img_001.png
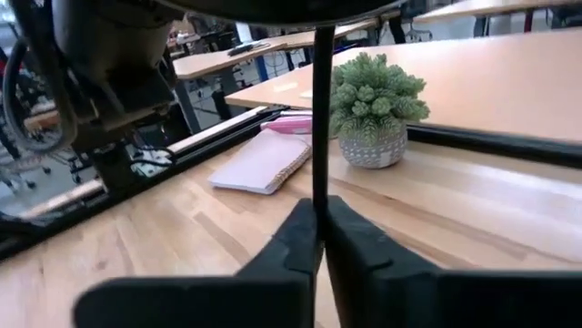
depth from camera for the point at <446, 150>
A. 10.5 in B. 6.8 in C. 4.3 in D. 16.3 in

D

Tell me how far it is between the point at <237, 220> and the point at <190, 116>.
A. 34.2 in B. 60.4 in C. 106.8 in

C

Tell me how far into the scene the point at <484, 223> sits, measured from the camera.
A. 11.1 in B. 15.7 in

A

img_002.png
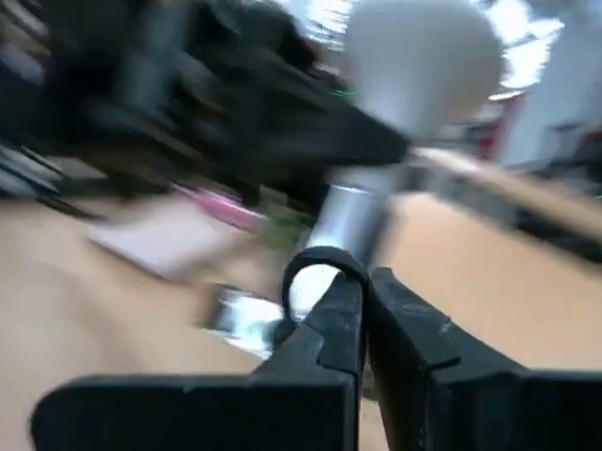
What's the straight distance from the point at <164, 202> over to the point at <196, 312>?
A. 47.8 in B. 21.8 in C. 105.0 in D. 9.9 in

D

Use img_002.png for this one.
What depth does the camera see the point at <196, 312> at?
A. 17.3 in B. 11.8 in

A

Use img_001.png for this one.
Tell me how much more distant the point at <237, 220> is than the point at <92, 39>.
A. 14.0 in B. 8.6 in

B

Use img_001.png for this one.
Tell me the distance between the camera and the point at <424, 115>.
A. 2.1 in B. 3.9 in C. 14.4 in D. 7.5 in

C

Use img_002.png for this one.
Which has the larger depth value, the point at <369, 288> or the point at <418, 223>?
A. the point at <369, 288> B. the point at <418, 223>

B

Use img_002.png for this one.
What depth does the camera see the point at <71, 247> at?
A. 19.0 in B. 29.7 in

A

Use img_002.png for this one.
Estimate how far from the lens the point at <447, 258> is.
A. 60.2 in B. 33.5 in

B

